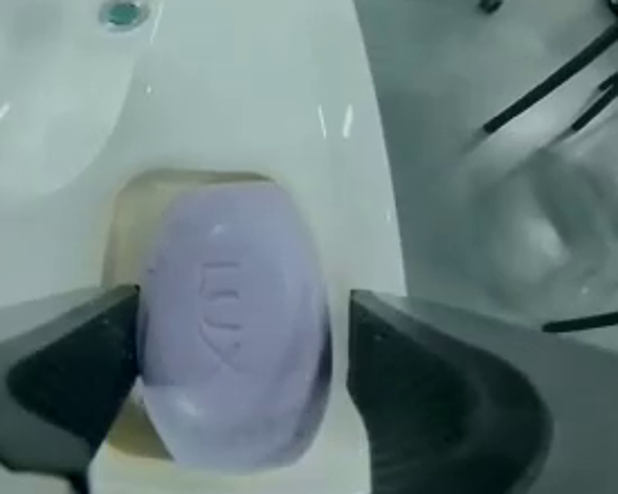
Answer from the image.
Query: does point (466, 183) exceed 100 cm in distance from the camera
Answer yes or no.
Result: No.
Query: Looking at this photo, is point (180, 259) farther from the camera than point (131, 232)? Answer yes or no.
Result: No.
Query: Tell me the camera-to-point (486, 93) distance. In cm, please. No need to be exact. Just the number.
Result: 79
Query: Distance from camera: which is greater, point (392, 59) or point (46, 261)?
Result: point (392, 59)
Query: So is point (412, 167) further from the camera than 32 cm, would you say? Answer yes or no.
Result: Yes.
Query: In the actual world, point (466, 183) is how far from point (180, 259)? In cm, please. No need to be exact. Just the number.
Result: 75
